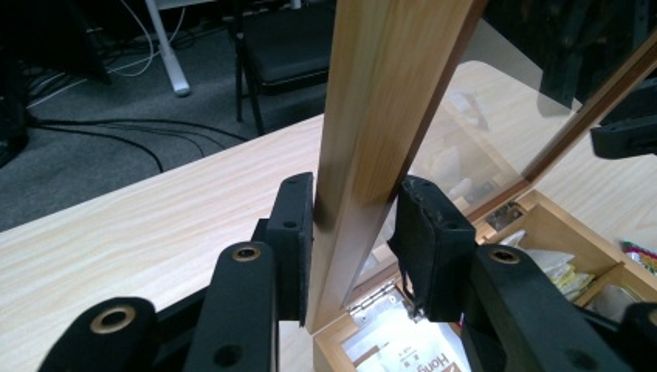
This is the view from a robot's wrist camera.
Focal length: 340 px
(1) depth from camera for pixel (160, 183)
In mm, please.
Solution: 387
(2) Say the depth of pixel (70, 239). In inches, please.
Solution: 13.2
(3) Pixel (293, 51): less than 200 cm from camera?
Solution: Yep
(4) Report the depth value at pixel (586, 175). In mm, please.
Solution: 407
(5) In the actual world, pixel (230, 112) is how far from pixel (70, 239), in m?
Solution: 1.236
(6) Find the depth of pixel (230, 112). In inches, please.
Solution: 58.9
